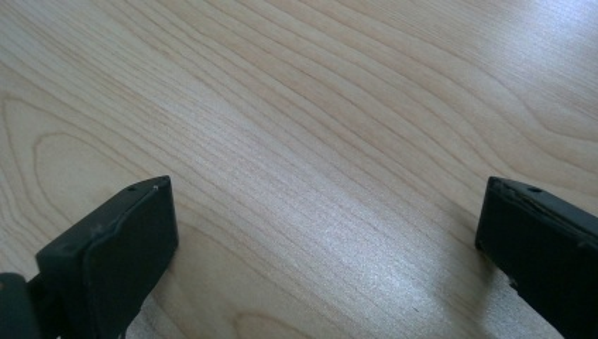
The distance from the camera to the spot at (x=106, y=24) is 14 cm.
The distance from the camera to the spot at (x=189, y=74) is 13 cm.
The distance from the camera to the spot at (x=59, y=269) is 5 cm.
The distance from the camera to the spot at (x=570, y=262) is 6 cm.
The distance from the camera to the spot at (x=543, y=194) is 7 cm.
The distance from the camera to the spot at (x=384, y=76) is 13 cm.
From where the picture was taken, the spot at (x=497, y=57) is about 13 cm away.
